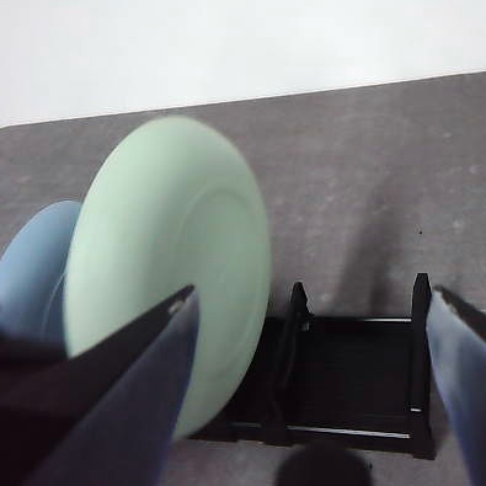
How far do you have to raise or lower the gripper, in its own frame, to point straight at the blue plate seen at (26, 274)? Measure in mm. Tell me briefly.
Move the gripper 135 mm down.

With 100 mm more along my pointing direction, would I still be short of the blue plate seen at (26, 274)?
Yes

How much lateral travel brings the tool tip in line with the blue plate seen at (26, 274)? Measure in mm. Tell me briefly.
Probably 214 mm to the left.

